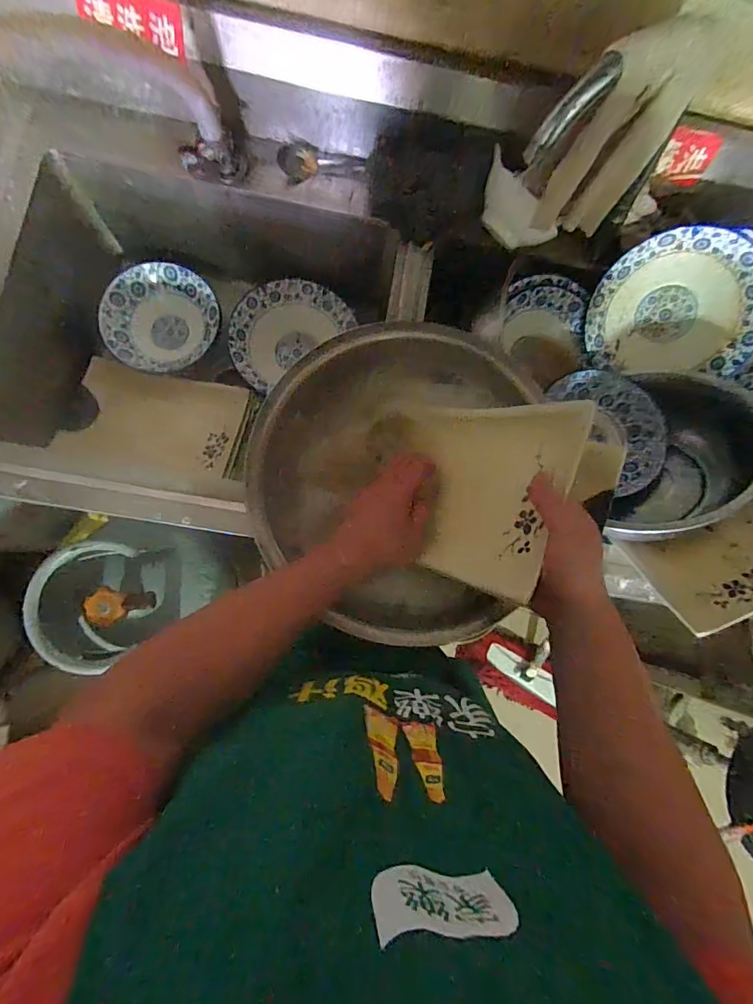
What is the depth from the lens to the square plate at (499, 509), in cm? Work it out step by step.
Edge pixels: (516, 406), (517, 606)
True span parallel to the image plane ≈ 21.0 cm
Apparent span = √((517 − 516)² + (606 − 406)²) = 200 px
Focal length ≈ 460 px
Depth = focal length × true span / apparent span = 460 × 21.0 / 200 = 48.3 cm
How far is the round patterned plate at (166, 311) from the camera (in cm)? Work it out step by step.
Edge pixels: (97, 317), (220, 317)
True span parallel to the image plane ≈ 21.8 cm
Apparent span = 220 − 97 = 123 px
Depth = focal length × true span / apparent span = 460 × 21.8 / 123 = 81.5 cm
